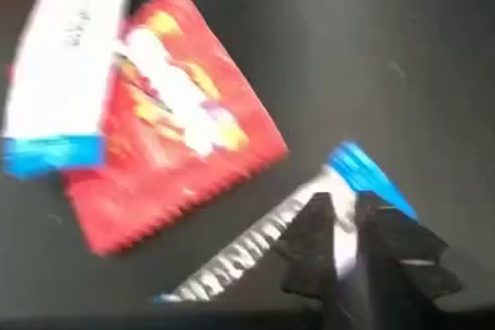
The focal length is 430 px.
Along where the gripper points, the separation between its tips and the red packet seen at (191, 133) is 5.7 centimetres.
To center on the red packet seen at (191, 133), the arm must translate left.
